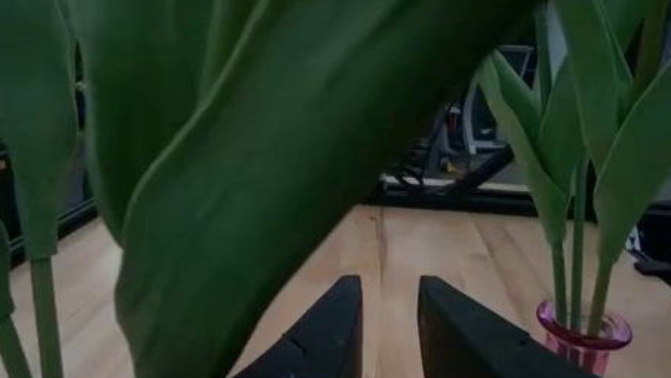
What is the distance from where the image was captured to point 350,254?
58.6 cm

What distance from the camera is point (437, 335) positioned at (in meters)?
0.09

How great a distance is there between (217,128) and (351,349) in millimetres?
38

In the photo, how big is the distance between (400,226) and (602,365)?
517 mm

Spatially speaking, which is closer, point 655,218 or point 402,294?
point 402,294

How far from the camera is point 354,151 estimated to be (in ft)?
0.19

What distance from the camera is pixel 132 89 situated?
8.0cm

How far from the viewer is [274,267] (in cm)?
6.3

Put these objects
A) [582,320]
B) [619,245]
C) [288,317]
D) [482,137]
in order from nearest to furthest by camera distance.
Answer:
[619,245], [582,320], [288,317], [482,137]

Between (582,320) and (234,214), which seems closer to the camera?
(234,214)

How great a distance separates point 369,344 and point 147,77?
368 mm

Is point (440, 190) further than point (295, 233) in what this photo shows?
Yes

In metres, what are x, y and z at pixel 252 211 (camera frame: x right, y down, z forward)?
(-0.010, 0.003, 0.061)

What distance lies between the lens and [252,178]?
0.198 ft

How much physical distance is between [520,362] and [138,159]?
0.224ft

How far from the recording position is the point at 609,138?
13.7cm

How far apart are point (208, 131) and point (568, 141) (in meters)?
0.14

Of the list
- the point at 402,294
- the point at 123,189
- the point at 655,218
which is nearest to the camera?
the point at 123,189

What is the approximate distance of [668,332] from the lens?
439 millimetres

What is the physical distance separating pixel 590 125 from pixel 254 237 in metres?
0.12

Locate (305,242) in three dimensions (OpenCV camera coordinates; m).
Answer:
(-0.004, 0.007, 0.062)

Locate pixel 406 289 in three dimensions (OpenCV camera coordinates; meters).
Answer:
(0.076, 0.108, 0.507)

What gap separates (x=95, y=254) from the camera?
1.834 feet
